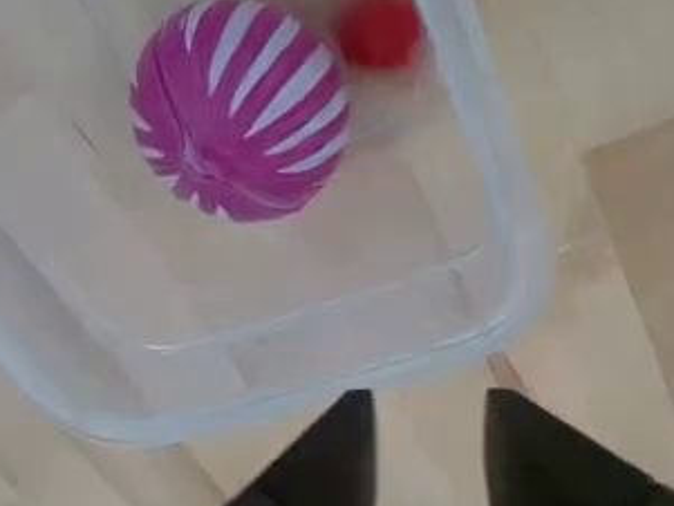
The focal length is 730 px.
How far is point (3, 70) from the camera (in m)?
0.214
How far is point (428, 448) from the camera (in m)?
0.285
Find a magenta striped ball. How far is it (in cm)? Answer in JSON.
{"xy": [238, 90], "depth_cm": 16.3}
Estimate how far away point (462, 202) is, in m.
0.223
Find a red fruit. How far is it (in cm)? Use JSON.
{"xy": [379, 23], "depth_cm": 19.4}
